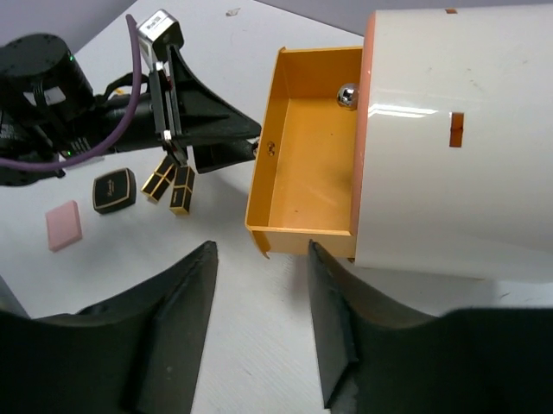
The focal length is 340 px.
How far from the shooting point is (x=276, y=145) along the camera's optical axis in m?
0.385

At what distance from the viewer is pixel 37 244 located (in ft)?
1.790

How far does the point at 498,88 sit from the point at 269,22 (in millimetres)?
570

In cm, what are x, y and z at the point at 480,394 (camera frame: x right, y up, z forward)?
(2.0, -1.8, 3.2)

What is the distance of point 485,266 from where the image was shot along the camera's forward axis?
10.34 inches

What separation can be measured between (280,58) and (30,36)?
23.3cm

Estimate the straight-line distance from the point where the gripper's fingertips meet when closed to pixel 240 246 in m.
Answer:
0.327

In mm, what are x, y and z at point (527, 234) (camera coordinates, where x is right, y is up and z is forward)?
(167, -15, 224)

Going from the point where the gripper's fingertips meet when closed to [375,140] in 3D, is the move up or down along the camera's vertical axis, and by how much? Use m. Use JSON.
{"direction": "up", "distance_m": 0.064}

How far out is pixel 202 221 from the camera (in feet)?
1.647

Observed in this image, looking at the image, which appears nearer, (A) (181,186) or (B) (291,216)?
(B) (291,216)

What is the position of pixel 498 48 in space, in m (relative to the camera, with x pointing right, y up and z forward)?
(0.145, 0.106, 0.218)

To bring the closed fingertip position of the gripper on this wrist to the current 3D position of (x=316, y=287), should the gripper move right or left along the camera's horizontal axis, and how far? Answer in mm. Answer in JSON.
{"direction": "right", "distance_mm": 21}

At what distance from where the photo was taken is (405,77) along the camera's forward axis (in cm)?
22.2

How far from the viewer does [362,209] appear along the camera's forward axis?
238 mm

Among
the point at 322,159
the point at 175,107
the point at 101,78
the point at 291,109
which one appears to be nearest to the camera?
the point at 175,107

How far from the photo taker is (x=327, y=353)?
3.81 inches

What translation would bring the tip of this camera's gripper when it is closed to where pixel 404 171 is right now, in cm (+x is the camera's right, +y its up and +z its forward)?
(9.0, 4.3, 7.0)

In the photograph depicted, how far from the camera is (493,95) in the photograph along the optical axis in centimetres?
20.8

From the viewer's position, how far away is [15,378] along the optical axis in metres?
0.040

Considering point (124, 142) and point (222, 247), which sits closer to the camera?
point (124, 142)

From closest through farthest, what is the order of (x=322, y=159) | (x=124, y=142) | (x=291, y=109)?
(x=124, y=142), (x=322, y=159), (x=291, y=109)

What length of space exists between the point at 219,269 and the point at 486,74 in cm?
36.7

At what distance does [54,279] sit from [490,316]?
60.4 cm

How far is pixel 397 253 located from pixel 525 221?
89 mm

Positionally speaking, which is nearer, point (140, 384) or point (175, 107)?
point (140, 384)

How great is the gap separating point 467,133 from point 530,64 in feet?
0.194
